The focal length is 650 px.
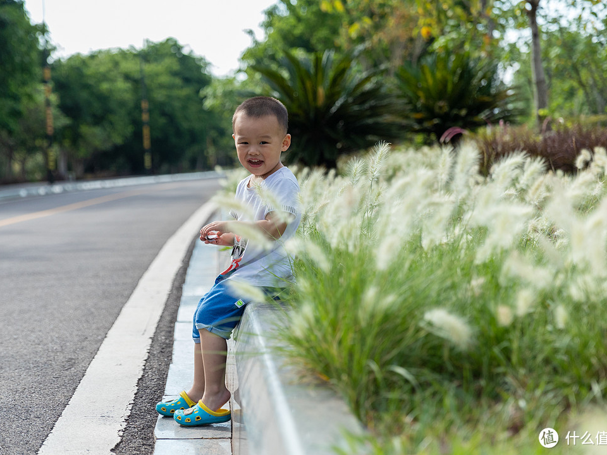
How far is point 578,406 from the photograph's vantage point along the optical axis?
157 centimetres

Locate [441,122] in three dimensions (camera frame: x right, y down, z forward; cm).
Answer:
(215, -163, 1013)

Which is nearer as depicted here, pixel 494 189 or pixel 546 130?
pixel 494 189

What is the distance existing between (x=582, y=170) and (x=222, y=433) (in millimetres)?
4694

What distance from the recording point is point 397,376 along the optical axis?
5.42 feet

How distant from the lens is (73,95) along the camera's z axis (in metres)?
39.1

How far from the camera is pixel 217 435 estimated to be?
2542 mm

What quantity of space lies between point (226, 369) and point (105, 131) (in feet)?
144

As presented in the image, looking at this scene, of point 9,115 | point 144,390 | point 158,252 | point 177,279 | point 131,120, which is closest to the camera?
point 144,390

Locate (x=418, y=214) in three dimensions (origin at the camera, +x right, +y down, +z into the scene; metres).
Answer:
(0.42, -0.05, 2.38)

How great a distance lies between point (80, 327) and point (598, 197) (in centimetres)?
323

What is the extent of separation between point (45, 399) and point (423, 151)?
6.08 m

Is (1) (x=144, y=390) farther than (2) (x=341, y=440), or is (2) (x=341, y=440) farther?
(1) (x=144, y=390)

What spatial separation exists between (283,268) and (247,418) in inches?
33.5

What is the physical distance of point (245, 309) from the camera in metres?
2.48

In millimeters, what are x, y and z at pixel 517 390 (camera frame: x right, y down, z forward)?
(528, 401, 1599)

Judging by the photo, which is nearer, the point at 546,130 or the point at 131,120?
the point at 546,130

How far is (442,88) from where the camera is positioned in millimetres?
9918

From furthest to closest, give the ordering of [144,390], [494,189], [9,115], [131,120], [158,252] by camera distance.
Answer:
[131,120] → [9,115] → [158,252] → [144,390] → [494,189]

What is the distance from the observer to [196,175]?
48828 mm

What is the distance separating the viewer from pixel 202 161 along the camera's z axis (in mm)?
74773

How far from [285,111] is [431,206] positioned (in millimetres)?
862

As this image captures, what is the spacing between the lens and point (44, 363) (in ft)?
11.3
